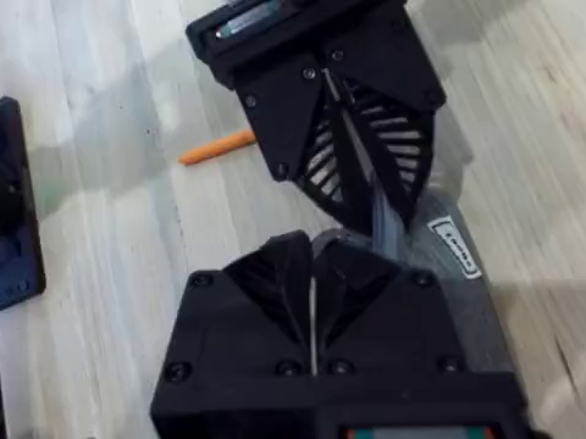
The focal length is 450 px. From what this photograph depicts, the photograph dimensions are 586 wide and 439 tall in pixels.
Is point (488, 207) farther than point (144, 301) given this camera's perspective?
No

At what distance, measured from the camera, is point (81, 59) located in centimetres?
42.8

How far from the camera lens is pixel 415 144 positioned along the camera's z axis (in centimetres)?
20.9

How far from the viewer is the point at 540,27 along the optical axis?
27.7 centimetres

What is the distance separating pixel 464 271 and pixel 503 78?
0.449 feet

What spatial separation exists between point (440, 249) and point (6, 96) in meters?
0.440

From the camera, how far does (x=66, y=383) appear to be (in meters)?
0.388

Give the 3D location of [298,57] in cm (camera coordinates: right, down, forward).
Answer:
(0.3, -7.4, 20.3)

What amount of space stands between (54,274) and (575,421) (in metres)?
0.411

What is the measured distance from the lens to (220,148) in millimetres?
349

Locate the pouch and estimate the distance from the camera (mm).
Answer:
[449, 264], 233 mm

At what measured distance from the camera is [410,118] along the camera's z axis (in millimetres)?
205

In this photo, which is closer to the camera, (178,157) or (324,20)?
(324,20)

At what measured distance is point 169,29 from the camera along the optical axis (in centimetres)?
39.2

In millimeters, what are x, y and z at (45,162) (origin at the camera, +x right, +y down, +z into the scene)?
(-233, -54, 429)

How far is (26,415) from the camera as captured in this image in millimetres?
401

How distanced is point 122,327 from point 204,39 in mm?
262

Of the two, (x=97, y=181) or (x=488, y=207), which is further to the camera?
(x=97, y=181)

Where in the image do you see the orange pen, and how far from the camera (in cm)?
[216, 148], 34.9 cm
